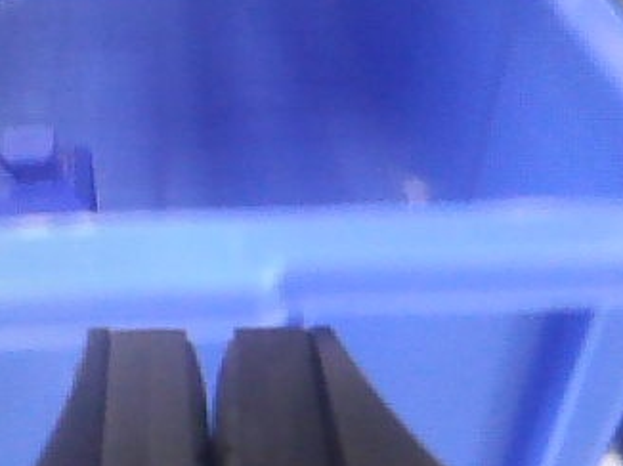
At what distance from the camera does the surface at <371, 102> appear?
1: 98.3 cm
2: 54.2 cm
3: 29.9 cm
2
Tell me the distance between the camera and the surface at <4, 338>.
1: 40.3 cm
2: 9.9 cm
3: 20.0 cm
3
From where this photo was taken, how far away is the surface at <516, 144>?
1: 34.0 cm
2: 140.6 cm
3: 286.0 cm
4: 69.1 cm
1
